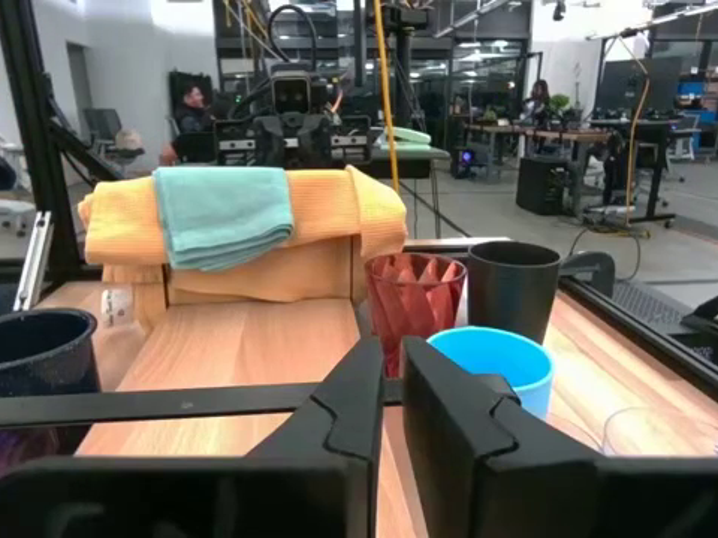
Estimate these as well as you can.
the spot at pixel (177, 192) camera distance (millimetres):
458
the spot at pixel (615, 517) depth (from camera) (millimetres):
39
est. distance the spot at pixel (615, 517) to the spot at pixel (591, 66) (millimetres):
6382
